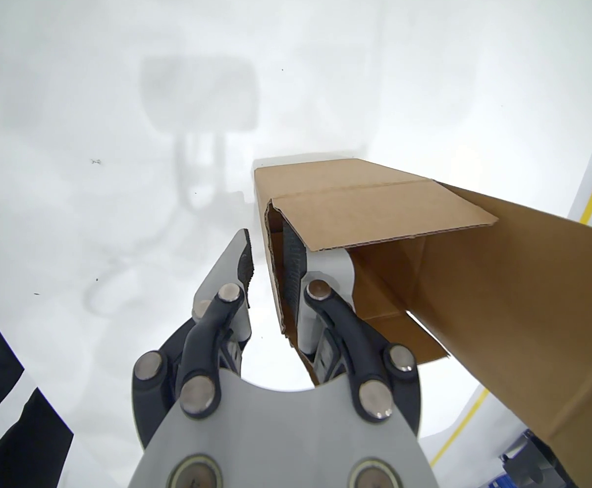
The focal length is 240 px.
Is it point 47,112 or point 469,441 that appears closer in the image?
point 47,112

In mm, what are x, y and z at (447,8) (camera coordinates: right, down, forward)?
(109, -169, 153)

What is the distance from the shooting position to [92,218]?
6.58 inches

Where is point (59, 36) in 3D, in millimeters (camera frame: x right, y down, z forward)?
(-141, -124, 119)

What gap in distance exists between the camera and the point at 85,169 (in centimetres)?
15.2

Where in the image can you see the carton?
[381,217]

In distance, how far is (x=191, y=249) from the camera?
19.4cm

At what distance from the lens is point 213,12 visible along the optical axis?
0.131 meters

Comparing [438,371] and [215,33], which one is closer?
[215,33]

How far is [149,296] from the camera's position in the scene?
8.08 inches

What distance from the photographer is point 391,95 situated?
0.173 m

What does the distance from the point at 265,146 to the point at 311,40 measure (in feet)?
0.247

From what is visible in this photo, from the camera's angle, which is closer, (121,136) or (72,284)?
(121,136)

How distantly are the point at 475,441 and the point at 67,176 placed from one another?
11.699ft

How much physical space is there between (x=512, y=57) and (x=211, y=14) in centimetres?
23.5

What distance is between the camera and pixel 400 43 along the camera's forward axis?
158 millimetres

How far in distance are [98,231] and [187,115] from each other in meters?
0.110

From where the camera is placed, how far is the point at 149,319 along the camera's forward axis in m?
0.215
